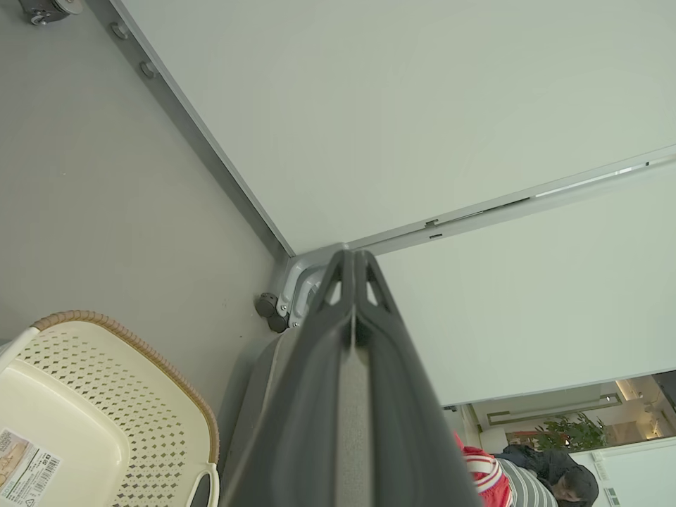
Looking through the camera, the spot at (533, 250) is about 94.5 centimetres away.
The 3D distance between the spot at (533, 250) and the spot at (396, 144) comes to 50.2 centimetres.
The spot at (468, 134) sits 74.9 centimetres from the camera.
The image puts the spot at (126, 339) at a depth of 40.3 centimetres.
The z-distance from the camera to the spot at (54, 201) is 50.8 centimetres.
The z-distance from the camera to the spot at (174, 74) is 70.5 centimetres.
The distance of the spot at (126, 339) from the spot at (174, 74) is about 57.1 centimetres.
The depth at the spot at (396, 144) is 77.7 centimetres.
